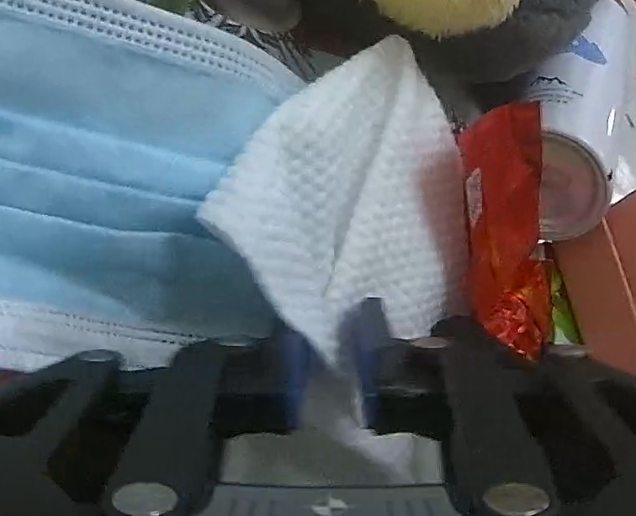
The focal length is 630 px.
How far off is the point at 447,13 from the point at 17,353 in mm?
145

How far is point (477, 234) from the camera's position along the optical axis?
186mm

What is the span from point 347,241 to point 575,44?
0.216 meters

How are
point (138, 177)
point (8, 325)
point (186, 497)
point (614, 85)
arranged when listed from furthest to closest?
point (614, 85) → point (138, 177) → point (8, 325) → point (186, 497)

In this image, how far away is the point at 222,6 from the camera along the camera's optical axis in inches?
9.11

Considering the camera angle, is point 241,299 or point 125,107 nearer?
point 125,107

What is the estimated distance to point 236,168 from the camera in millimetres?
143

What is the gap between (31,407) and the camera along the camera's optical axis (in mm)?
85

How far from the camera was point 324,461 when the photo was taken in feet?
0.574

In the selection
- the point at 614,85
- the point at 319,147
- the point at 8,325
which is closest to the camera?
the point at 8,325

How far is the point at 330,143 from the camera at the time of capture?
0.161m

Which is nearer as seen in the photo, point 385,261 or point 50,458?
point 50,458

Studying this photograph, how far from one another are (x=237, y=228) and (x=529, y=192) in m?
0.092

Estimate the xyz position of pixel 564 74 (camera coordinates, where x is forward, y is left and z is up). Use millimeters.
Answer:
(271, -117, 84)

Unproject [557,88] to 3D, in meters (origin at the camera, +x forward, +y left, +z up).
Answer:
(0.261, -0.108, 0.074)

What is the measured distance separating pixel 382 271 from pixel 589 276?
150 mm

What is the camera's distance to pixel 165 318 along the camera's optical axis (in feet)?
0.511

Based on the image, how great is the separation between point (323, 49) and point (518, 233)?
4.69 inches

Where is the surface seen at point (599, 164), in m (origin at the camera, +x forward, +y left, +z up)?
(0.237, -0.115, 0.036)

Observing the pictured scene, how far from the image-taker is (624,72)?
0.307 m

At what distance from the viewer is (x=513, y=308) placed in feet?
0.626

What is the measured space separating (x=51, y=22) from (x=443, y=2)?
10.8cm

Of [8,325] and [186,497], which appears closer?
[186,497]
